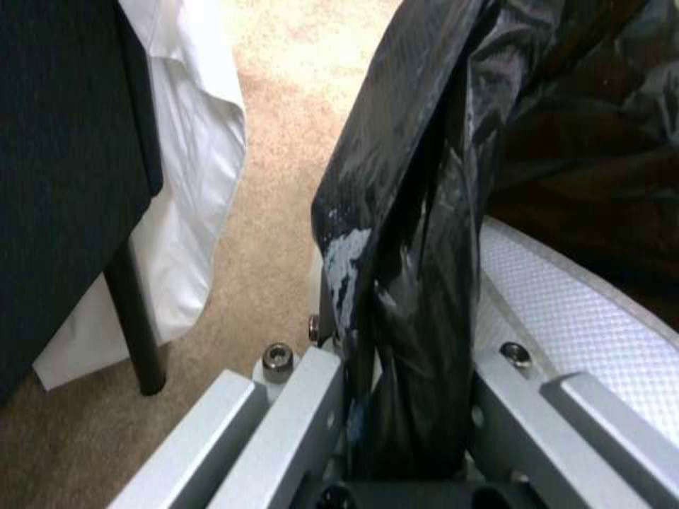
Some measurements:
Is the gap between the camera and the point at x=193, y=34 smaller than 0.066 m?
nope
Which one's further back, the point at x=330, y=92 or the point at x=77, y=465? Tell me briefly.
The point at x=330, y=92 is more distant.
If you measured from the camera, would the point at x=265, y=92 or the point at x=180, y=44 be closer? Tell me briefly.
Closer: the point at x=180, y=44
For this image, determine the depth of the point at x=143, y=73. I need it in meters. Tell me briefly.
Roughly 0.210 m.
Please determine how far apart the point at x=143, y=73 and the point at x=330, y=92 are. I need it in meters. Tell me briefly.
0.595 m
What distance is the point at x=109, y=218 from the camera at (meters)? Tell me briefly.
I'd estimate 0.208 m.
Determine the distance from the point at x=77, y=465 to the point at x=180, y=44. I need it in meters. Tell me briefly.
roughly 0.324 m
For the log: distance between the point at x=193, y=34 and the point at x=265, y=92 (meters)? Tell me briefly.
Close to 0.610 m.
